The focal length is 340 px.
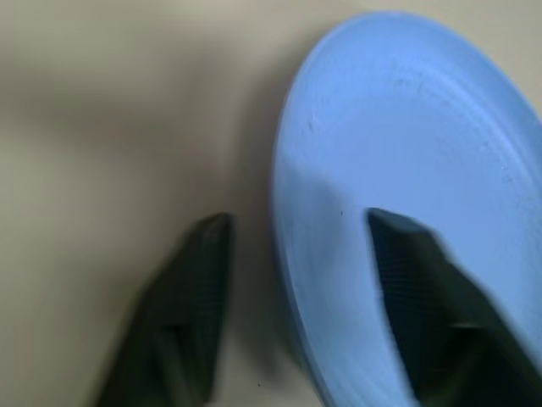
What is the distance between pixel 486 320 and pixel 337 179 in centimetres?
7.5

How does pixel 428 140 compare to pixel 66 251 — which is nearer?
pixel 66 251

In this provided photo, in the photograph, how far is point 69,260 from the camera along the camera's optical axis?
0.272ft

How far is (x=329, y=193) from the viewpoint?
125 mm

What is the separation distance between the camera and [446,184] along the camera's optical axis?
0.167 meters

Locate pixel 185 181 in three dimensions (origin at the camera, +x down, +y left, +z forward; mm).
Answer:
(-7, 25, 103)

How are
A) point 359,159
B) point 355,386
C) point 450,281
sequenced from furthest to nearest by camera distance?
point 359,159
point 355,386
point 450,281

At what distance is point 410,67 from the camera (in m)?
0.155

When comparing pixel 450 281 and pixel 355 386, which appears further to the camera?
pixel 355 386

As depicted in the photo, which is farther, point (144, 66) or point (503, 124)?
point (503, 124)

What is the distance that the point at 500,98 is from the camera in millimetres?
182

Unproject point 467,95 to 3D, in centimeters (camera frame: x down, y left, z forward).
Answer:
(-5.8, -10.8, 17.7)

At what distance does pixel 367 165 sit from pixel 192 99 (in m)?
0.076

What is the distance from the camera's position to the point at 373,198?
0.452 feet

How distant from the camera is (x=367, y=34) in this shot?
0.141 metres

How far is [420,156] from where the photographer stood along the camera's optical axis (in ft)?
0.531

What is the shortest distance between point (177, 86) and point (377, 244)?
0.080m

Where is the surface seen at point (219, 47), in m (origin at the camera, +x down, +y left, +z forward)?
(-0.056, 0.017, 0.120)

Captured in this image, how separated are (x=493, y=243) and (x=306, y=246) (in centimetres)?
12.6

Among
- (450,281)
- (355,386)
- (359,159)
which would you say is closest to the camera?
(450,281)

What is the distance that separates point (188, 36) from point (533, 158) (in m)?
0.201

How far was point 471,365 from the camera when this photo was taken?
0.064m

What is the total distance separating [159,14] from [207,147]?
0.048 metres
